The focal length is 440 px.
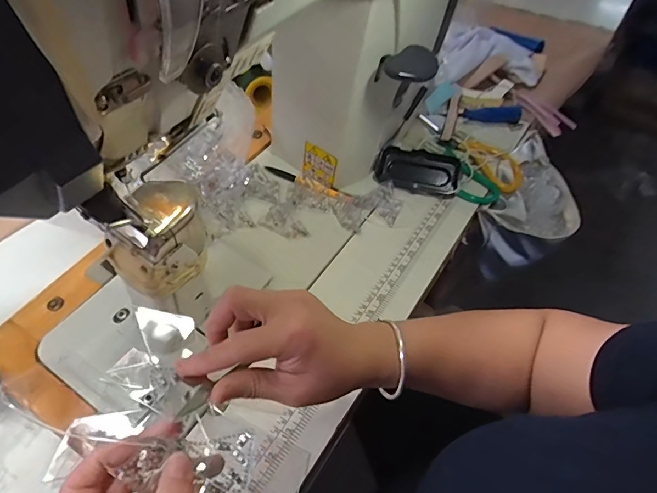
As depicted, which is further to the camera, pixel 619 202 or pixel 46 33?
pixel 619 202

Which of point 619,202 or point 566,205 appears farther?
point 619,202

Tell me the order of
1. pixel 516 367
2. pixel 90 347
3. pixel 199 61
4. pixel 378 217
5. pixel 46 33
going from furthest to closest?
pixel 378 217
pixel 90 347
pixel 516 367
pixel 199 61
pixel 46 33

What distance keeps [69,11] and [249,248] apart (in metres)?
0.378

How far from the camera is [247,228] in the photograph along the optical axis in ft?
1.775

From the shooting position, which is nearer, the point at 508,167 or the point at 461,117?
the point at 508,167

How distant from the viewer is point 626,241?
1403 mm

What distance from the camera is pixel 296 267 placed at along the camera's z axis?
53.2 cm

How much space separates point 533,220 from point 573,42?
1.337 feet

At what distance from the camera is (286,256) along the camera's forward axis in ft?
1.753

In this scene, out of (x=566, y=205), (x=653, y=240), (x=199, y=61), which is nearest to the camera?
(x=199, y=61)

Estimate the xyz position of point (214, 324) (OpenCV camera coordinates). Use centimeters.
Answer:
(-7.5, 5.2, 29.0)

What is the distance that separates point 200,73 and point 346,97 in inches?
11.85

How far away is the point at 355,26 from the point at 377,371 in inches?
12.40

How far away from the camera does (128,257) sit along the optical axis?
1.103ft

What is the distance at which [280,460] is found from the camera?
39.4 centimetres

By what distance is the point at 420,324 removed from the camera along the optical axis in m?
0.364

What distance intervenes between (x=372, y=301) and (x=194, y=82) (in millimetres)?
332

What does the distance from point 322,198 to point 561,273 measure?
3.608ft

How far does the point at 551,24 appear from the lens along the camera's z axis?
89.1 cm

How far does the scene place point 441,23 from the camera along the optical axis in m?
0.558

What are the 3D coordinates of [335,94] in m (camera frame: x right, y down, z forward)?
(0.007, -0.175, 0.502)

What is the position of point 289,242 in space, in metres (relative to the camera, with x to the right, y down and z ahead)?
(-0.048, -0.004, 0.541)
